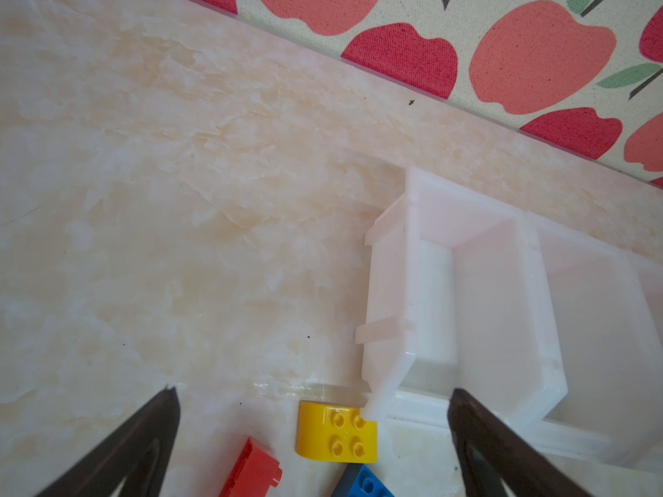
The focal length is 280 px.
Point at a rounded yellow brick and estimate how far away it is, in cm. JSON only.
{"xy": [336, 431], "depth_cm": 19.9}
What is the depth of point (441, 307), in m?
0.284
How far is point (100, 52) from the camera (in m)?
0.274
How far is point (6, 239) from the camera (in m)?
0.198
